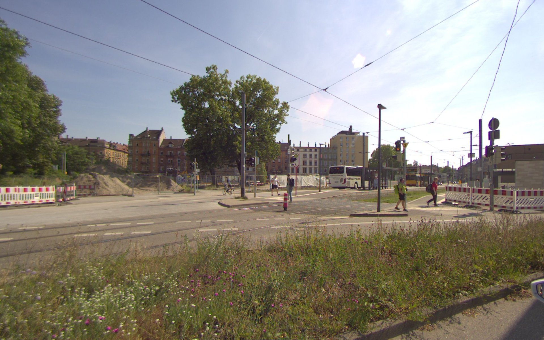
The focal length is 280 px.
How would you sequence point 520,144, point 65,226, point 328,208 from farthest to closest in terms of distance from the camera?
point 520,144
point 328,208
point 65,226

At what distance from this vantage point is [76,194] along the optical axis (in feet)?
72.4

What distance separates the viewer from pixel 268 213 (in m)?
11.7

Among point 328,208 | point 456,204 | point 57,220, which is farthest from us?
point 456,204

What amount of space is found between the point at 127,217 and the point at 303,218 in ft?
21.2

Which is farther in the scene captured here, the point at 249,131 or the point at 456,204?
the point at 249,131

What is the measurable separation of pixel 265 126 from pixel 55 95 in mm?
30634

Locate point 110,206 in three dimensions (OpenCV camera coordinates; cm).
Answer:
(-851, 170, 1456)

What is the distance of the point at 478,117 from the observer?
2691cm

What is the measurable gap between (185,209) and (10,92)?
2653 cm

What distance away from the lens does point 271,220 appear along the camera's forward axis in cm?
978

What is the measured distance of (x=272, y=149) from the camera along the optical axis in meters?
51.2

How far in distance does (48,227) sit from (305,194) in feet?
57.9

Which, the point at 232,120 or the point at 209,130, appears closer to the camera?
the point at 209,130

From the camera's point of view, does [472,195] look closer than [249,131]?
Yes

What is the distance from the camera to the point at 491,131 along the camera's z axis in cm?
1437

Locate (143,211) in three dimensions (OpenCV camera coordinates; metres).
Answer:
(-5.50, 1.61, 11.79)

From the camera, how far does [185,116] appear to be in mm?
51345

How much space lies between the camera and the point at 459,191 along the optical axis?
62.0ft

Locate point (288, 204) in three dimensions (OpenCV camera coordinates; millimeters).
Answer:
(783, 1723, 15193)

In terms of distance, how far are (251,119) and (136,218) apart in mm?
47250

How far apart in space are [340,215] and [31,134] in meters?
39.1

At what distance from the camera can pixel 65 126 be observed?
39.2 metres
